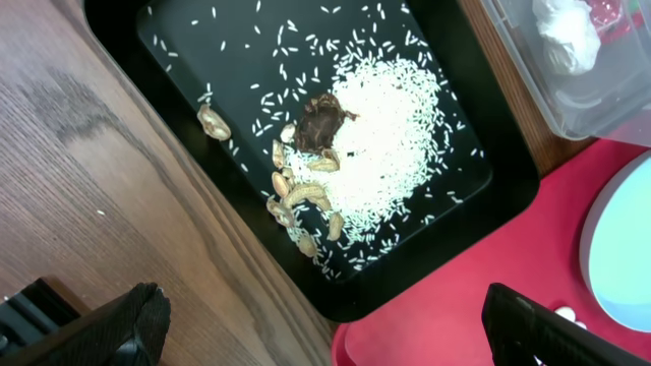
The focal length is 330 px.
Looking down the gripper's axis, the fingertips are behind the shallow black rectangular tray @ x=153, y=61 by 162 millimeters.
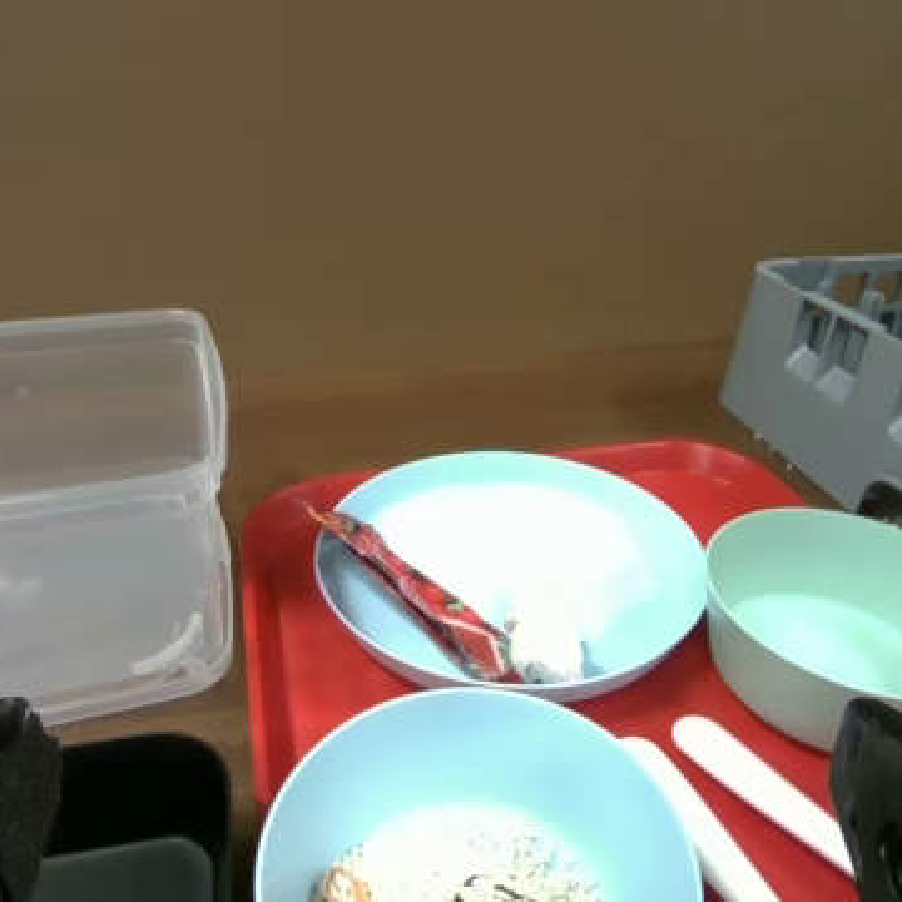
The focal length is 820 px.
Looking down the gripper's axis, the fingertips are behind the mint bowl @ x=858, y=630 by 223 millimeters.
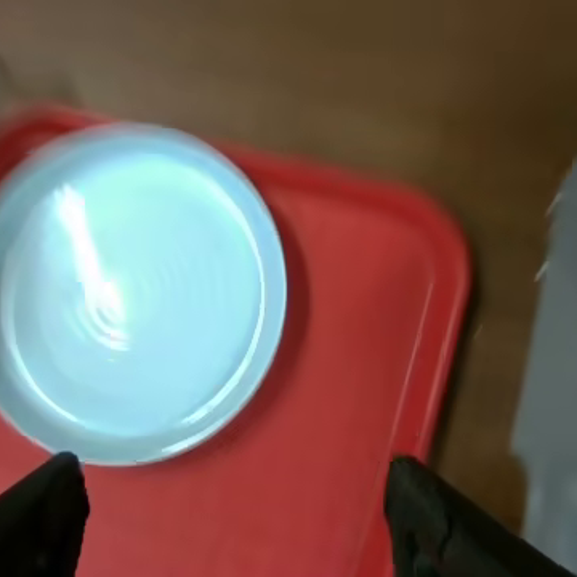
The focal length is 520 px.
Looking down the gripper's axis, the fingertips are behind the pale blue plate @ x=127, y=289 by 205 millimeters.
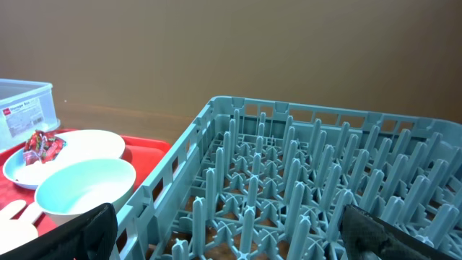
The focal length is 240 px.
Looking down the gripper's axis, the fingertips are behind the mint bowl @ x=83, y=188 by 211 millimeters.
